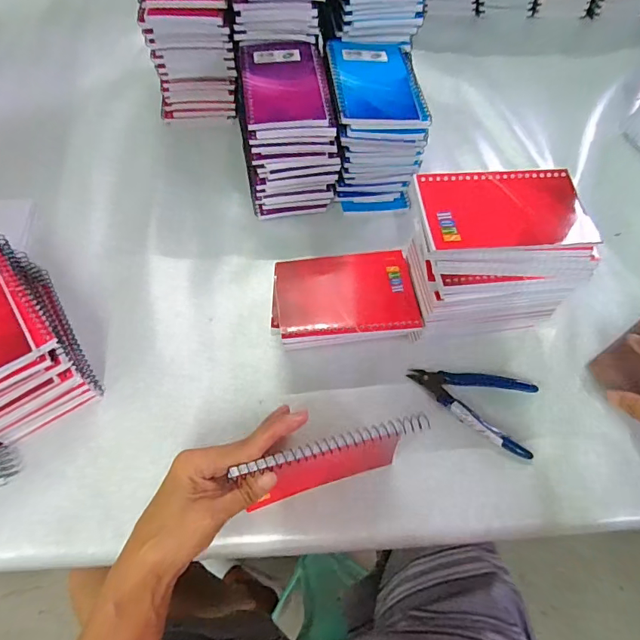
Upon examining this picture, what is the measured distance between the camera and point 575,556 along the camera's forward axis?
109.0 centimetres

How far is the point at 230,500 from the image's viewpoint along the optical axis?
307 mm

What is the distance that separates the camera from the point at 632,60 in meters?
0.716

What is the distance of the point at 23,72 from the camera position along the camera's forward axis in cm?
64.2

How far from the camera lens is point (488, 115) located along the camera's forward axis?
0.642 meters

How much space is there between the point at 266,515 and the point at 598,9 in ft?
3.087

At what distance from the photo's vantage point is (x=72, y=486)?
37.0 cm

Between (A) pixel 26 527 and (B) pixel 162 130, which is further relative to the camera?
(B) pixel 162 130

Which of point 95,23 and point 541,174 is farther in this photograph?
point 95,23

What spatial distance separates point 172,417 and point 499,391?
0.310 metres

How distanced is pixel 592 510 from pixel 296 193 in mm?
428

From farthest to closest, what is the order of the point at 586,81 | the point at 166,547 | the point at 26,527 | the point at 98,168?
the point at 586,81 → the point at 98,168 → the point at 26,527 → the point at 166,547

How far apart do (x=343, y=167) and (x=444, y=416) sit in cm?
28.8

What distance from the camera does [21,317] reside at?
13.47 inches

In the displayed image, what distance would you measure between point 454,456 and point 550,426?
0.098 m

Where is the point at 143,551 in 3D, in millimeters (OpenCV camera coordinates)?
(-116, 152, 290)

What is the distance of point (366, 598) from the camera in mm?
533

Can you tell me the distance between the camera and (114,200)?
52.9 cm

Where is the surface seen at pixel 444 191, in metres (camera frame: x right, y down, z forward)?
(0.101, -0.104, 0.357)

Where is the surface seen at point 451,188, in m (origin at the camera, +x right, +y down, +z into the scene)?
(0.107, -0.107, 0.358)

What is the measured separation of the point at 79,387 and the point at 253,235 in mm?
240

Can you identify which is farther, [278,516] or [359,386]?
[359,386]

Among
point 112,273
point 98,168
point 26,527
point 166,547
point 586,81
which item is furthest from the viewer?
point 586,81
